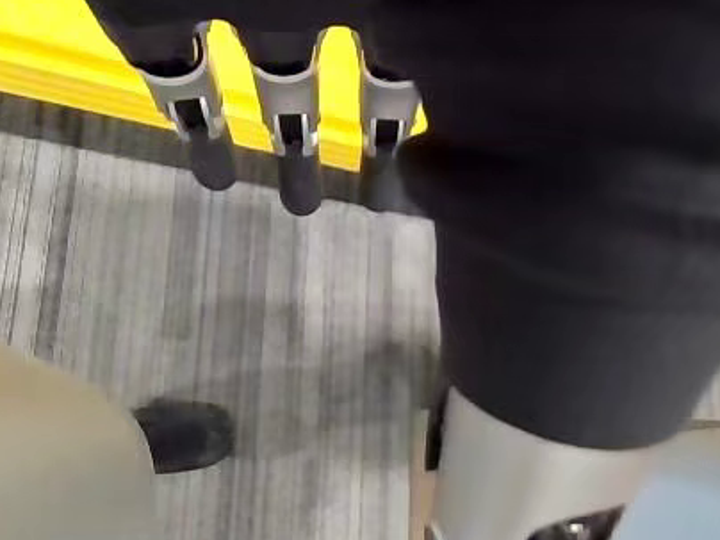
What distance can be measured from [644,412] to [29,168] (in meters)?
0.647

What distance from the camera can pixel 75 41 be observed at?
468 millimetres

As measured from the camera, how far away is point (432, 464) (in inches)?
4.34

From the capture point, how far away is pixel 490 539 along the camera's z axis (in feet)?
0.286

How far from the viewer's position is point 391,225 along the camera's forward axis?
69.1 cm

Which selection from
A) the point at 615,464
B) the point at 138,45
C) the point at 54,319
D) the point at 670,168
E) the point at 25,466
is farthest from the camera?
the point at 54,319

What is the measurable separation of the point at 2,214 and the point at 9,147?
7.2cm

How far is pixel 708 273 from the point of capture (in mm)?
56

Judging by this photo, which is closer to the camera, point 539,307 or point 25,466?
point 539,307

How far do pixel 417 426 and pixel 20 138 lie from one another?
0.531 metres

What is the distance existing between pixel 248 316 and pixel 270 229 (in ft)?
0.348

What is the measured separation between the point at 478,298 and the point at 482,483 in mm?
33

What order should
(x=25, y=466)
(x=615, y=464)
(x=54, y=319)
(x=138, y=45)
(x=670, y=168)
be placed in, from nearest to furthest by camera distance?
(x=670, y=168), (x=615, y=464), (x=138, y=45), (x=25, y=466), (x=54, y=319)

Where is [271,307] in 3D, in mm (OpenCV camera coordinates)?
(-100, 43, 624)

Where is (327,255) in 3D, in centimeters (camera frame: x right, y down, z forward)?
(-3.9, -1.7, 65.6)

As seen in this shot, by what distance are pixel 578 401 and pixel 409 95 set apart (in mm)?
93

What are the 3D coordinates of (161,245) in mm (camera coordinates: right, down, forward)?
(-214, -26, 604)

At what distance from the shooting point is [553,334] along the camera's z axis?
0.065m

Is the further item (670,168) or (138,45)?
(138,45)

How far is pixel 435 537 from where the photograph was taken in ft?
0.327

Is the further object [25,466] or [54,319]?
[54,319]

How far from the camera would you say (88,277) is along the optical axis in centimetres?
57.6

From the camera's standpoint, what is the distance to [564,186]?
0.187 feet
